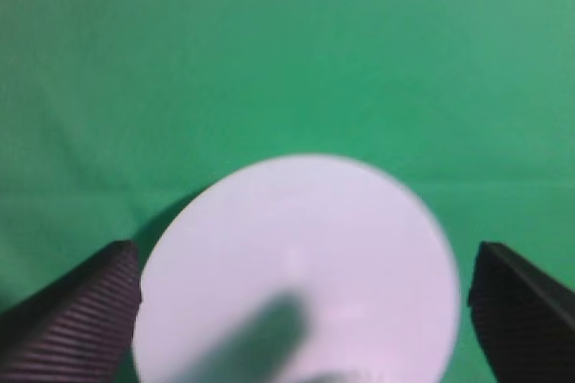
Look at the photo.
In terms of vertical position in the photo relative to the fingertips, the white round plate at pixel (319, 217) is further up.
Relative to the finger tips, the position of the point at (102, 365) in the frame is lower.
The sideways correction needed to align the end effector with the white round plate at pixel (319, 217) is 0.005 metres to the right.
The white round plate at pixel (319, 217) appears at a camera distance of 0.186 metres.
